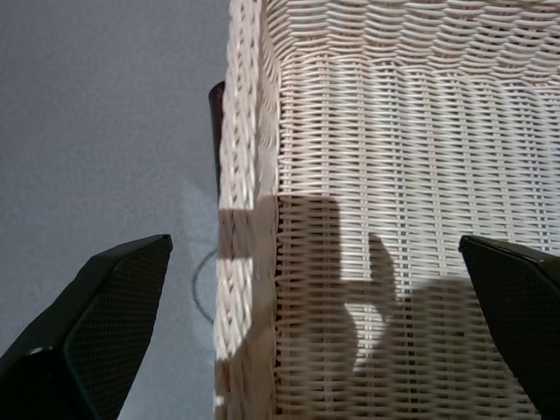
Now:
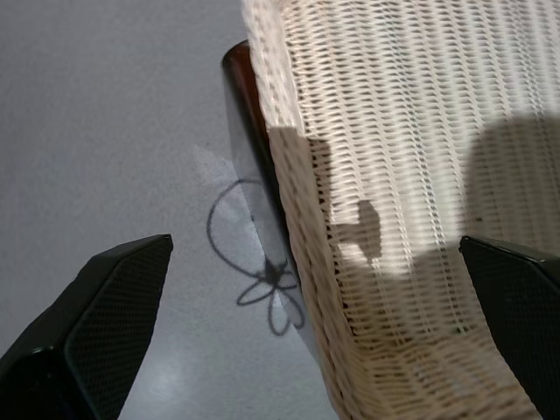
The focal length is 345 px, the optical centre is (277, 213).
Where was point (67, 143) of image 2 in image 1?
[59, 150]
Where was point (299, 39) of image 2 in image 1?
[294, 92]
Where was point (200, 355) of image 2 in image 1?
[131, 411]
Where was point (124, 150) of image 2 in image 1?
[113, 171]
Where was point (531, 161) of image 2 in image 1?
hidden
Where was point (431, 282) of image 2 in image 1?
[391, 395]
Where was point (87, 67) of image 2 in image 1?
[101, 84]
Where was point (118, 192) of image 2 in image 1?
[94, 211]
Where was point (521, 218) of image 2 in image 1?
hidden
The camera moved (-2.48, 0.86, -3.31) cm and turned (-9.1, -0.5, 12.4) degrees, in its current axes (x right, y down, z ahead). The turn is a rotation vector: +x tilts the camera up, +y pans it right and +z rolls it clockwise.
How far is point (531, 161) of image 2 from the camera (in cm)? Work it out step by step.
In image 1: hidden, so can't triangulate
Depth by eye ≈ 26.7 cm
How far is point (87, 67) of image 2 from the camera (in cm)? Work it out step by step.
In image 1: (101, 84)
Lens distortion: small
With the camera's turn undone = (101, 84) rotated by (9.1, 0.5, -12.4) degrees = (62, 63)
Disparity in x = 62 - 87 = -25 px
Pixels from centre = 62 - 277 = -215 px
Depth = (focal length × move right - pixels from centre × move ahead) / disparity = (345 × (-2.48) - (-215) × (-3.31)) / (-25) = (-855.6 - 711.65) / (-25) = -1567.25 / (-25) = 62.7 cm
